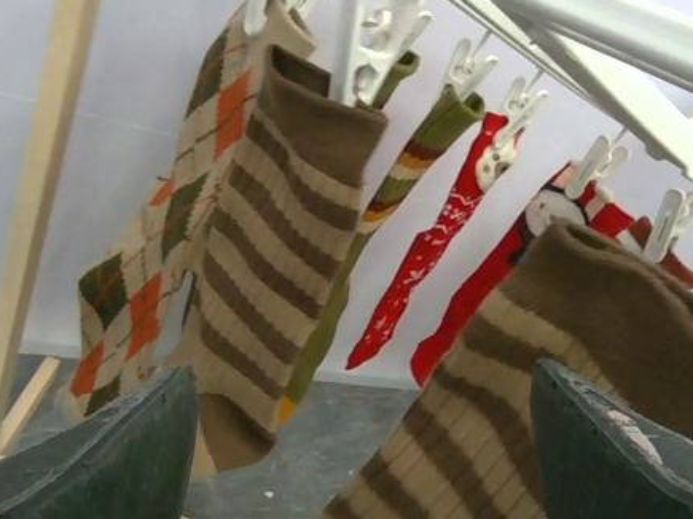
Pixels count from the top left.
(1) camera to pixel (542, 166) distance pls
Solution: 72.9 centimetres
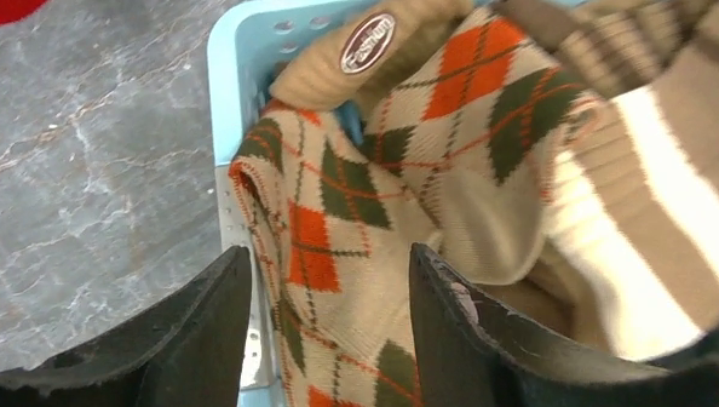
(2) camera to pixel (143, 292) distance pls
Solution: 26.2 centimetres
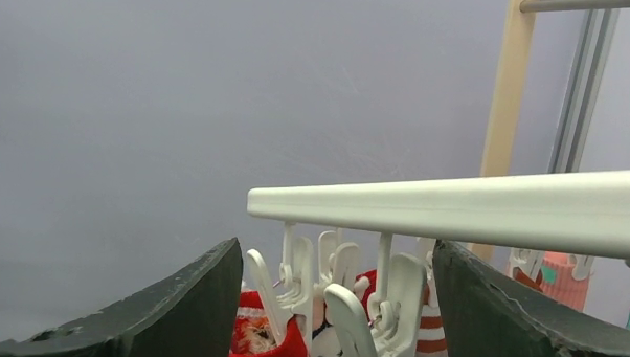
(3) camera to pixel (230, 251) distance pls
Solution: 13.2 centimetres
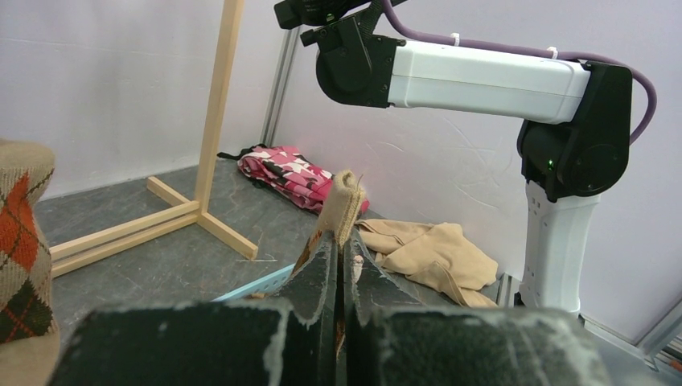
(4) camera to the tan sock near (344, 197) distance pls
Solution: 14.2 centimetres
